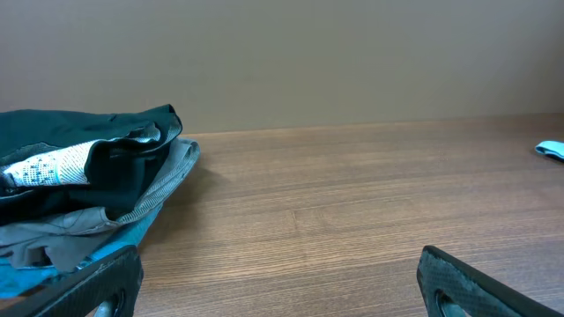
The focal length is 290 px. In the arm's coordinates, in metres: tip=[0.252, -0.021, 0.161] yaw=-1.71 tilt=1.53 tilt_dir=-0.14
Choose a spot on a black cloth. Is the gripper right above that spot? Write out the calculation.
Black cloth: pixel (124, 163)
Where the gripper would land: below the picture
Error right in the picture ≈ -0.149 m
Error up in the picture ≈ 0.170 m
Picture right, in the arm's axes = (cos(yaw), sin(yaw)) = (cos(-1.71), sin(-1.71)) = (-0.139, -0.990)
Picture up, in the arm's axes = (-sin(yaw), cos(yaw)) = (0.990, -0.139)
Move = error right × picture right + error up × picture up = -0.149 × (-0.139, -0.990) + 0.170 × (0.990, -0.139) = (0.189, 0.124) m
New position = tip + move = (0.252, -0.021) + (0.189, 0.124) = (0.441, 0.103) m
Distance to move = √(0.189² + 0.124²) = 0.226 m
Lined up (within 0.02 m)? 0.226 ≥ 0.02, so no
